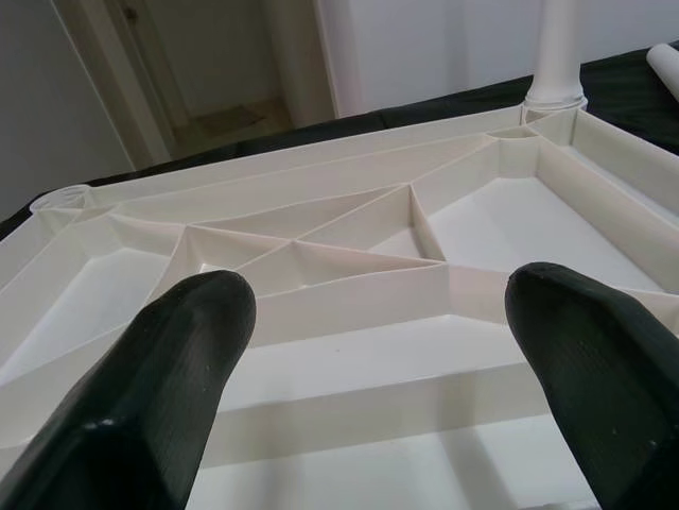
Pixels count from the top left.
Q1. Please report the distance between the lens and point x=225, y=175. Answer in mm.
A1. About 370mm.

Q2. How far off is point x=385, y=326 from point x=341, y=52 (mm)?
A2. Around 543mm.

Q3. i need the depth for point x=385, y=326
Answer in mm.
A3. Somewhere near 217mm.

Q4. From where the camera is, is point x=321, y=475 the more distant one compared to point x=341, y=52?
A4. nope

